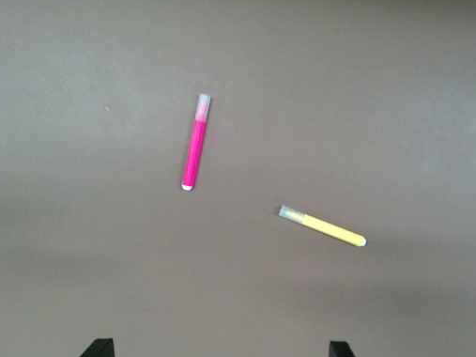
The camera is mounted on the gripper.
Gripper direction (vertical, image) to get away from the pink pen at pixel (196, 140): down.
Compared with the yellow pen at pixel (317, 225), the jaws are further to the left in the image.
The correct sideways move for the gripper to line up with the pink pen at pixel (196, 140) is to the left.
